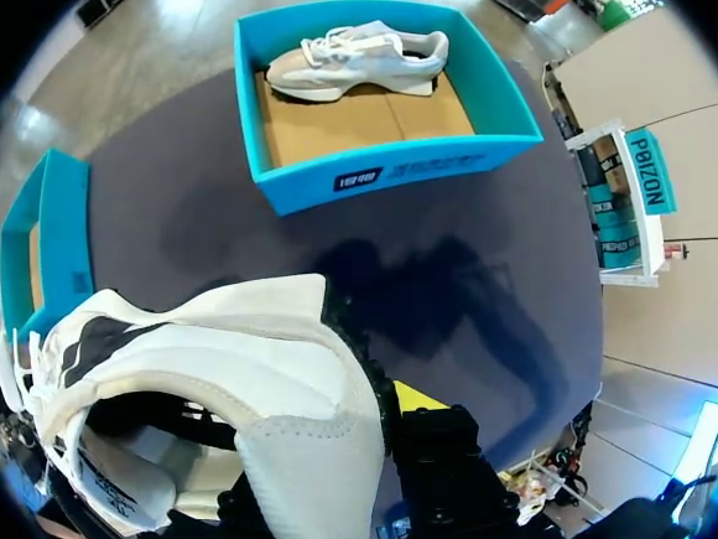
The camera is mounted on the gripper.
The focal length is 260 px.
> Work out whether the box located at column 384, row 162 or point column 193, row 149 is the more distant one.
point column 193, row 149
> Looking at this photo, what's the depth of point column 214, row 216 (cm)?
33.9cm
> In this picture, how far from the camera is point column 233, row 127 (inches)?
13.5in
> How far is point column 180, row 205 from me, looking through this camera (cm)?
33.0cm
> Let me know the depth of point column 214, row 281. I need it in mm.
337mm
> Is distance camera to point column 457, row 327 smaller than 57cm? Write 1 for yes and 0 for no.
1
